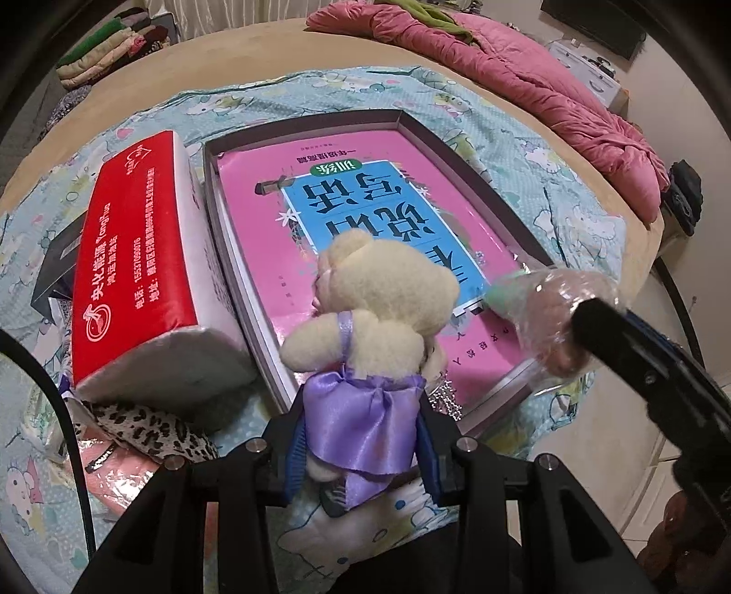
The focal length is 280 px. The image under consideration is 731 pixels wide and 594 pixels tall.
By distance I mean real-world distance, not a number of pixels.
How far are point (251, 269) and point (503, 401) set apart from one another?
0.183 meters

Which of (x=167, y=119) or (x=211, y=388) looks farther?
(x=167, y=119)

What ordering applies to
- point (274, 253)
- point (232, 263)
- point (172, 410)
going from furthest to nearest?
point (274, 253) → point (232, 263) → point (172, 410)

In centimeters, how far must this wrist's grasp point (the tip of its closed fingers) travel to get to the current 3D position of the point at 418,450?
4.6

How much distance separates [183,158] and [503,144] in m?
0.385

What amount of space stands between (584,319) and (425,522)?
0.494 feet

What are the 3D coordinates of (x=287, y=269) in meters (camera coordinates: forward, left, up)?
(0.183, 0.051, 0.034)

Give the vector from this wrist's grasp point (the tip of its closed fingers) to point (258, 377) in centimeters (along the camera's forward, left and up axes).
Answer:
(2.8, 6.3, 0.0)

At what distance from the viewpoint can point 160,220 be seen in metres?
0.097

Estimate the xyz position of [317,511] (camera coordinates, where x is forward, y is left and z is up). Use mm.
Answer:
(128, 25, -107)

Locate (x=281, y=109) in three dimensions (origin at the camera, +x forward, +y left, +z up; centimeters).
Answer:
(28.6, 10.9, 28.1)

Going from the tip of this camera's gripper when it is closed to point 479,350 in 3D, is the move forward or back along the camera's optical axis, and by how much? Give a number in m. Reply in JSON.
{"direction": "forward", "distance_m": 0.050}

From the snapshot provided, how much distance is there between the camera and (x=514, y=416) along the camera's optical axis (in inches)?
6.59

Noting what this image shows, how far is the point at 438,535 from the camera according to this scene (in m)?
0.144

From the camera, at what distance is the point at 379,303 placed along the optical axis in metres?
0.104

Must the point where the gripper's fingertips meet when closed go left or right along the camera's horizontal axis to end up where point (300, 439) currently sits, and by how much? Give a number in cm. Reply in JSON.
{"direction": "left", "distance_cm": 2.1}

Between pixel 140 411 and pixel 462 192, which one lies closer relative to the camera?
pixel 140 411

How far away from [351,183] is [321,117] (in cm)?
9.8

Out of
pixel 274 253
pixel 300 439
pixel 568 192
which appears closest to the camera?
pixel 300 439

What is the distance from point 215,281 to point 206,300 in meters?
0.028

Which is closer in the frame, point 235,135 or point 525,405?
point 525,405

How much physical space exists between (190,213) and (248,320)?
0.067m

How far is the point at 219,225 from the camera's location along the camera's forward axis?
0.174 metres

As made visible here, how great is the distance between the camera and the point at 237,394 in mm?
153

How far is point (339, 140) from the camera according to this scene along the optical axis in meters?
0.253

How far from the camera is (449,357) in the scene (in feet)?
0.573

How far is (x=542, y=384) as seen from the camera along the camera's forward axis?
3.69 inches
